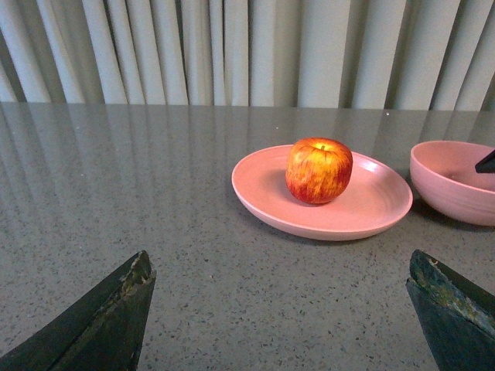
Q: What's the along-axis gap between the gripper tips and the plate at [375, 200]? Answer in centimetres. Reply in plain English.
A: The axial distance from the jaws to the plate at [375, 200] is 21.8 centimetres.
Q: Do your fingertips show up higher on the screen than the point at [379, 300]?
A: Yes.
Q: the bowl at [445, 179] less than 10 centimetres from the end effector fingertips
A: no
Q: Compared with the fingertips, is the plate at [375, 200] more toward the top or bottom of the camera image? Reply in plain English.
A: The plate at [375, 200] is closer to the top edge than the fingertips.
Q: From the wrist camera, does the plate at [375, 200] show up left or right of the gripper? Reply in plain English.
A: Aligning the TCP with the plate at [375, 200] requires a shift to the right.
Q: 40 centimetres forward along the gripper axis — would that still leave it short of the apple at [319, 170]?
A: no
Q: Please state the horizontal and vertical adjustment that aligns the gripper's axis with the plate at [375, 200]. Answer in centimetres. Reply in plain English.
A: The sideways and vertical offset from the gripper's axis to the plate at [375, 200] is 13.6 centimetres to the right and 11.5 centimetres down.
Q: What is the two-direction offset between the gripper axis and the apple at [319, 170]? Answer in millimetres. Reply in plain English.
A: In the gripper frame, pointing the fingers straight at the apple at [319, 170] calls for a shift of 62 millimetres to the right and 66 millimetres down.
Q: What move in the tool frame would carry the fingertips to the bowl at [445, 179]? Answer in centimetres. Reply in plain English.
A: Measured from the fingertips in the gripper's own frame, the bowl at [445, 179] lies 17.7 centimetres to the right, 6.6 centimetres down and 17.5 centimetres forward.
